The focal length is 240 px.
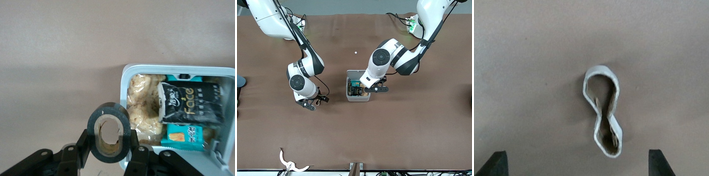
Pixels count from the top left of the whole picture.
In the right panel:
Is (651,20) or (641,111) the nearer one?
(651,20)

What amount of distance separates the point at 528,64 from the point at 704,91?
5.58 inches

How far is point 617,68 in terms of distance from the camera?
18.9 centimetres

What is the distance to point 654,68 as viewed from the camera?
18.8 centimetres

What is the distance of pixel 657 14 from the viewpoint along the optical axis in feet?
0.58

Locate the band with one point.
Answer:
(604, 111)

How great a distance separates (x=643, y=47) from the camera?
18.4cm

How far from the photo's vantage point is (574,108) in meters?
0.20

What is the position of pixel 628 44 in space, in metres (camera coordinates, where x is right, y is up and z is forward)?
(0.028, 0.033, 0.183)

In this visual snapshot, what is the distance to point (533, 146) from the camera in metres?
0.21

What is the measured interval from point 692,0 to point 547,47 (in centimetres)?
11.4

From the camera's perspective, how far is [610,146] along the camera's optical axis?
0.21 m

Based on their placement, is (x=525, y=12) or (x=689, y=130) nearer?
(x=525, y=12)

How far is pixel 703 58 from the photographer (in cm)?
18.5

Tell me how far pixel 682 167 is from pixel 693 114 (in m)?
0.05

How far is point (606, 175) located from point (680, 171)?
0.07 m

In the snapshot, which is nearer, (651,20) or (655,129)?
(651,20)

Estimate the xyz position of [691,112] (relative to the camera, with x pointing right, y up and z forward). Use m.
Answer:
(0.082, -0.020, 0.199)
